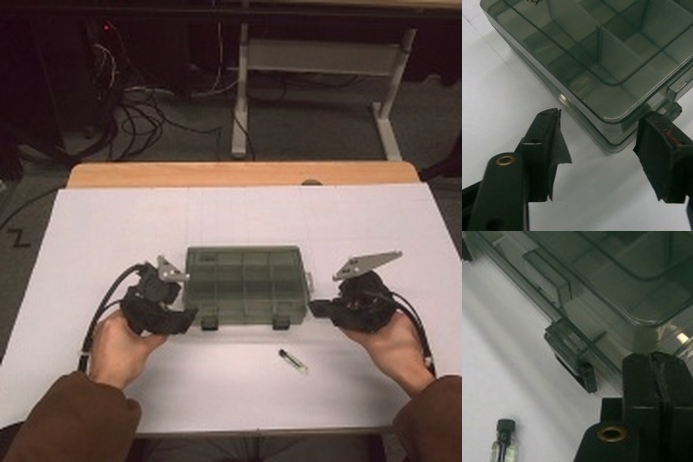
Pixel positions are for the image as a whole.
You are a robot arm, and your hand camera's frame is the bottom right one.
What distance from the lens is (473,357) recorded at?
0.19 metres

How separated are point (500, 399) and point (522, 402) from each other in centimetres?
1.2

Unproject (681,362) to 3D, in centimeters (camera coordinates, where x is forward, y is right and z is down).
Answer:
(9.3, 2.9, 0.4)

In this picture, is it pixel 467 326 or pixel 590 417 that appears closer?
pixel 590 417

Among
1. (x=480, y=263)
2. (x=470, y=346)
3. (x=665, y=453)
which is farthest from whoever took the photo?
(x=480, y=263)

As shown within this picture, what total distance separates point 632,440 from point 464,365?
13.9 cm

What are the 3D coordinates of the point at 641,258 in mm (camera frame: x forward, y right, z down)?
(152, 29, -39)

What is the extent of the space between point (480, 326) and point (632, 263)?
0.09 metres

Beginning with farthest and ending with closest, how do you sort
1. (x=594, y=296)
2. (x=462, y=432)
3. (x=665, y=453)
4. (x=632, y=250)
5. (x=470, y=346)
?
1. (x=470, y=346)
2. (x=462, y=432)
3. (x=632, y=250)
4. (x=594, y=296)
5. (x=665, y=453)

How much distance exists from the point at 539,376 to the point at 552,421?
0.03 meters

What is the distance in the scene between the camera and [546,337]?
0.494 feet

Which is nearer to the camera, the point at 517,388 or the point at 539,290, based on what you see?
the point at 539,290

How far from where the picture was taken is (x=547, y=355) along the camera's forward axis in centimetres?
17.9

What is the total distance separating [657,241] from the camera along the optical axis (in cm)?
15.2

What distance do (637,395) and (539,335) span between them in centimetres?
11.3

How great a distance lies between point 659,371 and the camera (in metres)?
0.09

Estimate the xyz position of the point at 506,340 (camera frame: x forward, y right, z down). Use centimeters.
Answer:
(18.9, -3.7, -0.3)

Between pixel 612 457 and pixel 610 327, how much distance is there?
56 millimetres

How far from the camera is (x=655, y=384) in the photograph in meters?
0.08

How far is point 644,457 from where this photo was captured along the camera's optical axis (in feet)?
0.25

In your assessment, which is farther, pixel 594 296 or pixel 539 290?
pixel 539 290

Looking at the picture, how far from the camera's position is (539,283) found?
0.471 feet

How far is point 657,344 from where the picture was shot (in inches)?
4.00
